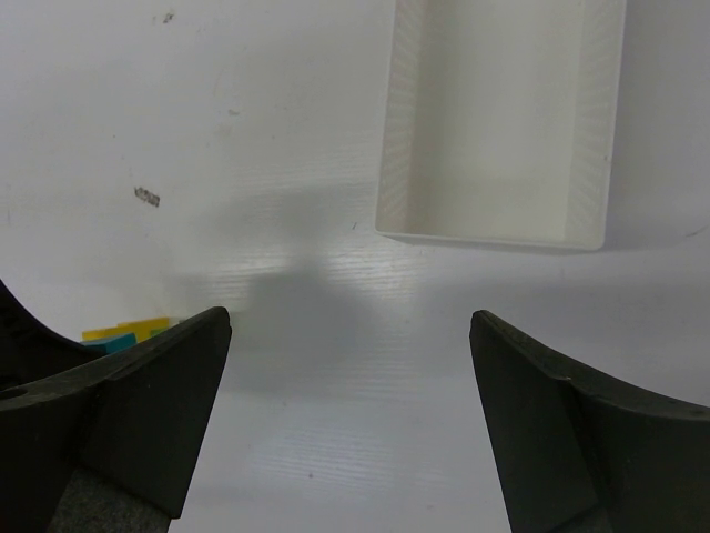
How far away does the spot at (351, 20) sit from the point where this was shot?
0.355 metres

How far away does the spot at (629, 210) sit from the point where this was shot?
0.301 metres

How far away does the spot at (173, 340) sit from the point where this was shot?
0.110 metres

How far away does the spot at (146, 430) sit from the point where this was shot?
0.095 metres

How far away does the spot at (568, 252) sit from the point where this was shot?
0.311 metres

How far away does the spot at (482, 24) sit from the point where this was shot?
0.327 metres

